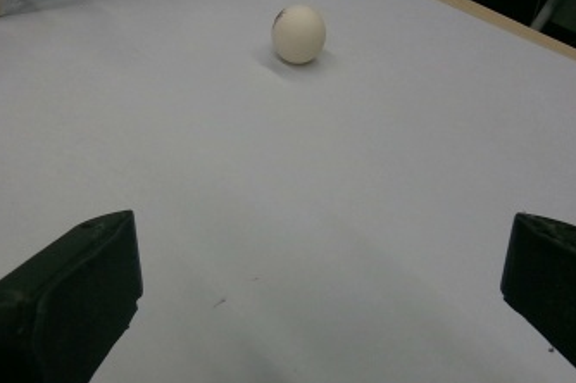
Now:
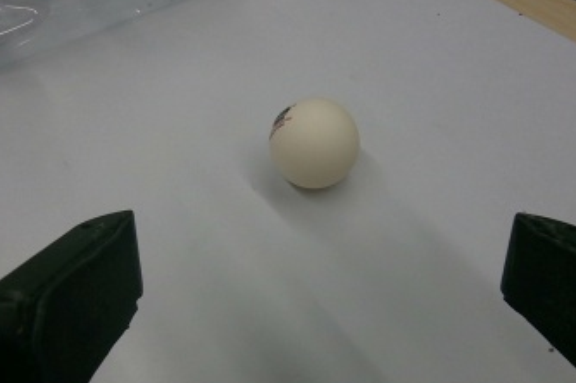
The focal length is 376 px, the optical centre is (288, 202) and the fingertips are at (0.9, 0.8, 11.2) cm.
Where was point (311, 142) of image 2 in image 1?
[297, 28]
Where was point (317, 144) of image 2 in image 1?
[302, 27]
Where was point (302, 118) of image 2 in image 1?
[292, 13]
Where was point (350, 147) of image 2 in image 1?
[321, 34]
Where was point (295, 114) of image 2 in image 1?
[288, 11]
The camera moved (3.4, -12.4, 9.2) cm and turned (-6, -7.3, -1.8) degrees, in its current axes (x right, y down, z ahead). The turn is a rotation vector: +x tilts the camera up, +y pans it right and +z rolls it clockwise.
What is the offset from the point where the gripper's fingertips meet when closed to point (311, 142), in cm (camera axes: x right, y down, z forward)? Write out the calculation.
In image 1: (297, 28)
Lens distortion: small
With the camera's turn undone = (297, 28) rotated by (6, 7.3, 1.8) degrees = (354, -24)
Shift in y = -24 − 142 = -166 px
Pixels from centre = -24 − 202 = -226 px
Depth = (focal length × move down − pixels from centre × move ahead) ÷ shift = (376 × (-12.4) − (-226) × 9.2) ÷ (-166) = (-4662.4 − (-2079.2)) ÷ (-166) = -2583.2 ÷ (-166) = 15.6 cm
Right of the camera = (x − centre x) × depth ÷ focal length = (311 − 288) × 15.6 ÷ 376 = 1.0 cm
Down from the camera = (y − centre y) × depth ÷ focal length = (142 − 202) × 15.6 ÷ 376 = -2.5 cm
From the fingertips = (right, down, depth) − fingertips = (1.0, -2.5, 15.6) − (0.9, 0.8, 11.2) = (0.1, -3.3, 4.4) cm
Would the fingertips close on that exact spot? no
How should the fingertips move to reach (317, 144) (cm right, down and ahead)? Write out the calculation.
In image 1: (302, 27)
Lens distortion: small
With the camera's turn undone = (302, 27) rotated by (6, 7.3, 1.8) degrees = (359, -25)
Shift in y = -25 − 144 = -169 px
Pixels from centre = -25 − 202 = -227 px
Depth = (focal length × move down − pixels from centre × move ahead) ÷ shift = (376 × (-12.4) − (-227) × 9.2) ÷ (-169) = (-4662.4 − (-2088.4)) ÷ (-169) = -2574 ÷ (-169) = 15.2 cm
Right of the camera = (x − centre x) × depth ÷ focal length = (317 − 288) × 15.2 ÷ 376 = 1.2 cm
Down from the camera = (y − centre y) × depth ÷ focal length = (144 − 202) × 15.2 ÷ 376 = -2.3 cm
From the fingertips = (right, down, depth) − fingertips = (1.2, -2.3, 15.2) − (0.9, 0.8, 11.2) = (0.3, -3.1, 4.0) cm
Would the fingertips close on that exact spot? no
